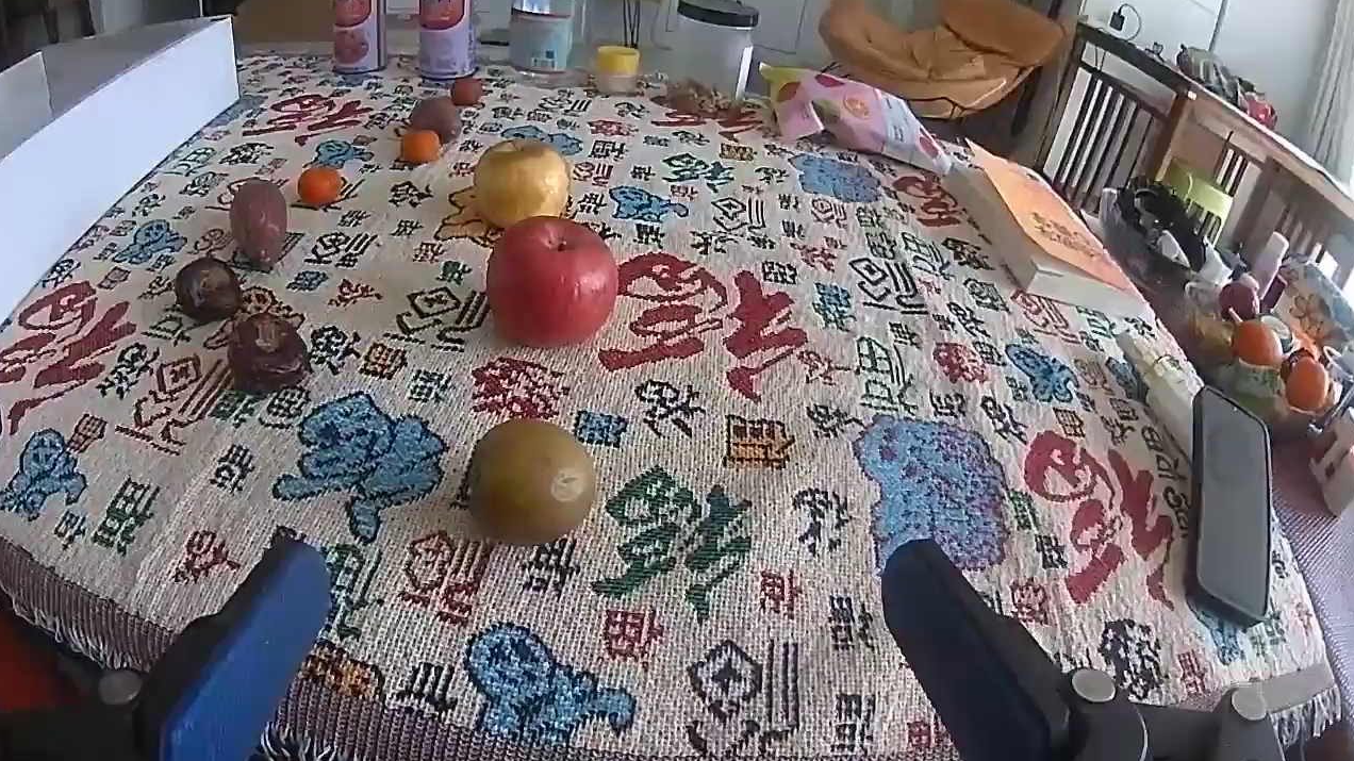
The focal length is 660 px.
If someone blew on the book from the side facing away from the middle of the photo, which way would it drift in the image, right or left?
left
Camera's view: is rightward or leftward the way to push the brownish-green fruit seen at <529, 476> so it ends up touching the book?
rightward
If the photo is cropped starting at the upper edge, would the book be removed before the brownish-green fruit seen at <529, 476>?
yes
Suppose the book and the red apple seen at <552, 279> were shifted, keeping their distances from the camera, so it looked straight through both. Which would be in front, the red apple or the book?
the red apple
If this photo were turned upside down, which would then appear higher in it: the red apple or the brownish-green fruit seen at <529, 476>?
the brownish-green fruit
